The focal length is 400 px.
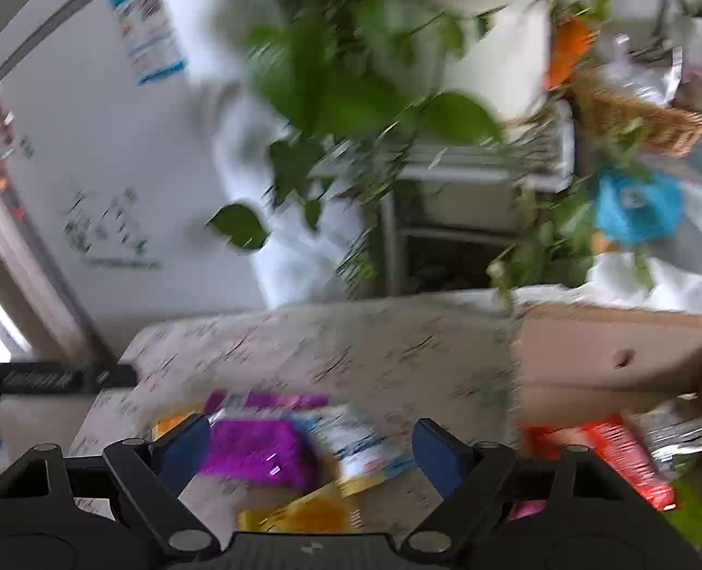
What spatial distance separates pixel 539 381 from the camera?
0.293 metres

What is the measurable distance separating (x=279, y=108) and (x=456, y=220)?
0.438m

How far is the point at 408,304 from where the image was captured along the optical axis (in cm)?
43.4

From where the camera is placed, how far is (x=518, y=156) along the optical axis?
319 mm

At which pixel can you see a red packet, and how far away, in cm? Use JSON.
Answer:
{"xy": [613, 441], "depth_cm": 20.6}

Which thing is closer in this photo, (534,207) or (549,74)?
(534,207)

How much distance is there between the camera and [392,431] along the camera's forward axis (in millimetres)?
306

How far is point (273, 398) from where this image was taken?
0.307 meters

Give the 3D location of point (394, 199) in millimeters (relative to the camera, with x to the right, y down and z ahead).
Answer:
(68, -134, 623)

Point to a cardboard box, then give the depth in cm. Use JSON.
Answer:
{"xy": [613, 349], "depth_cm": 25.9}

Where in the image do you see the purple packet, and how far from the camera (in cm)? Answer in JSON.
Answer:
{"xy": [258, 447], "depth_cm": 26.9}

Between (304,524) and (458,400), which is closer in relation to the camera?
(304,524)

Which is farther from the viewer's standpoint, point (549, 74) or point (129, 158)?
point (129, 158)

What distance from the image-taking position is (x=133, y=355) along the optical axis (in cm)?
43.4

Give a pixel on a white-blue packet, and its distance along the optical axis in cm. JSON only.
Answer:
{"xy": [356, 436], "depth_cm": 26.9}

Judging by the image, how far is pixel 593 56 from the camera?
344 millimetres

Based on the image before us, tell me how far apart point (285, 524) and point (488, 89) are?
0.366 m

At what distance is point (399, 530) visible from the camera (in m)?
0.235

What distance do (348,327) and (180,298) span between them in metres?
0.249

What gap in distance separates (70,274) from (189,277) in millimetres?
362

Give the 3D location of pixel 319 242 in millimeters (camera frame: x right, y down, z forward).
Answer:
(-42, -58, 542)
